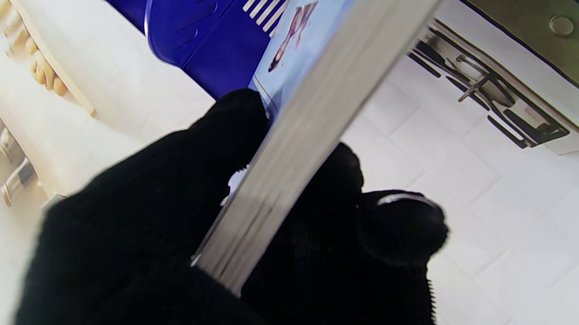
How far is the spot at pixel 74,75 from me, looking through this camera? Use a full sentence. The spot at pixel 74,75 has a depth from the camera of 48.5 cm.
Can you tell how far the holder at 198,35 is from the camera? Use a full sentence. The camera sees the holder at 198,35 at a depth of 20.3 cm.
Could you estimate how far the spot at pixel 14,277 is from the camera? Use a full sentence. The camera is separated from the spot at pixel 14,277 by 50.5 cm.
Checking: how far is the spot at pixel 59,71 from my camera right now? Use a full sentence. The z-distance from the camera to the spot at pixel 59,71 is 49.6 cm.
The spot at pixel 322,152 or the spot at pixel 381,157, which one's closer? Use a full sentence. Looking at the spot at pixel 381,157 and the spot at pixel 322,152, what sits nearer the lens is the spot at pixel 322,152.
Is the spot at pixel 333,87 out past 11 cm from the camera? No.
